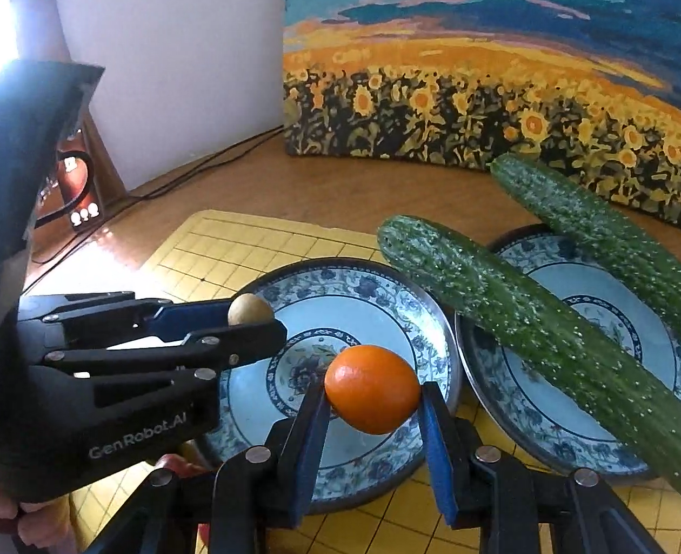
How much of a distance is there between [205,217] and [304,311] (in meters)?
0.182

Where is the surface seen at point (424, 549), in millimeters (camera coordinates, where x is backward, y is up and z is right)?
(-101, -113, 32)

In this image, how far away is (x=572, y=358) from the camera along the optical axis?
10.1cm

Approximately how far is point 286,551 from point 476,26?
1.326ft

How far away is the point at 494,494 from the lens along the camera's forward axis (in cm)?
5.4

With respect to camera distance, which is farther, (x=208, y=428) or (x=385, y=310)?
(x=385, y=310)

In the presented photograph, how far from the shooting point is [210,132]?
0.439 m

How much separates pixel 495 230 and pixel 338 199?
13.9cm

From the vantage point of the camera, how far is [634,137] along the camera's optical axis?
19.8cm

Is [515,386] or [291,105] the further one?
[291,105]

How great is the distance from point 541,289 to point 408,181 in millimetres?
203

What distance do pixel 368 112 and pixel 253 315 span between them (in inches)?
10.10

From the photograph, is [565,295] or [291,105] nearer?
[565,295]

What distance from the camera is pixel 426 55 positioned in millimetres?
263

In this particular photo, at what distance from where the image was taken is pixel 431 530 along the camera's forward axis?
107 millimetres

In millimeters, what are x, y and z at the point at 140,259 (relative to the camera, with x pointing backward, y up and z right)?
(-298, 22, -205)

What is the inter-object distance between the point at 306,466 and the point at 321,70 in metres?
0.365

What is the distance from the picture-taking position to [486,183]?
0.281 meters

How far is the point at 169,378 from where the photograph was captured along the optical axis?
0.087 metres

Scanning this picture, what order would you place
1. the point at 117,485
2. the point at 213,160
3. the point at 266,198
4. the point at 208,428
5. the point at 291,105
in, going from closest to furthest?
the point at 208,428 < the point at 117,485 < the point at 266,198 < the point at 291,105 < the point at 213,160

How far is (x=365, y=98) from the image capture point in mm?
311

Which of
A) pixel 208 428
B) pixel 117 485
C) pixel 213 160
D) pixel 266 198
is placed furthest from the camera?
pixel 213 160

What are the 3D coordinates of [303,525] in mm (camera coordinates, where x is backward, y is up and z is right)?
(-118, -109, -20)
